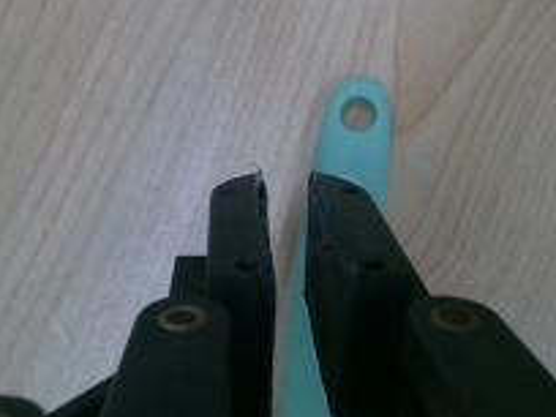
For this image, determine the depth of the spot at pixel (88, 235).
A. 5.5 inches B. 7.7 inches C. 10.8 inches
A
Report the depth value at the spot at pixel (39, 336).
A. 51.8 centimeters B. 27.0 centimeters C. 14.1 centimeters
C
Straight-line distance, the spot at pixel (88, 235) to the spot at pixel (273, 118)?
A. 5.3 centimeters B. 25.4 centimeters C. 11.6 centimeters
A
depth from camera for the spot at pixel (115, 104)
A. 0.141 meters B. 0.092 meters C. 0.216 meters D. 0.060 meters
A
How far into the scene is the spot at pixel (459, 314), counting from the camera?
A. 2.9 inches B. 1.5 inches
A
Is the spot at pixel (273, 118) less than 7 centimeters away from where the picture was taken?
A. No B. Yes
A
